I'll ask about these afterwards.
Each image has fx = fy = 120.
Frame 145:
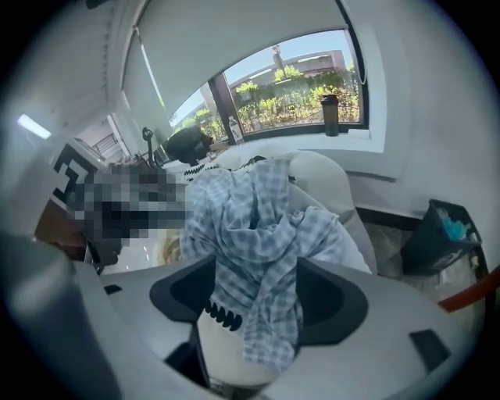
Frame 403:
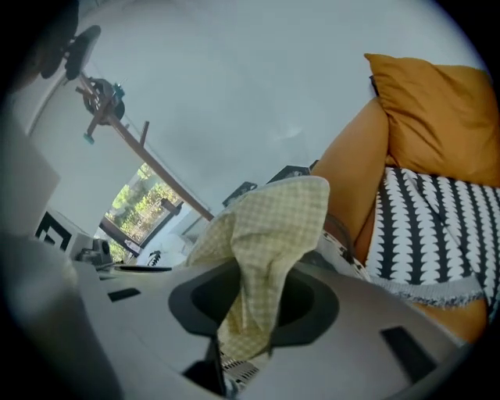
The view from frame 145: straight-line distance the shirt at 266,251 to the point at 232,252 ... 51 mm
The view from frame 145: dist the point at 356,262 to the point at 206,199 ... 289 mm
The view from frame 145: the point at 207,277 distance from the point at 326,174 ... 327 mm
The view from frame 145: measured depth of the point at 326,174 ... 277 mm
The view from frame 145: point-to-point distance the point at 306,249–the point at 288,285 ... 60 mm
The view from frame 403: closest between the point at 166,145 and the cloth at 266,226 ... the cloth at 266,226
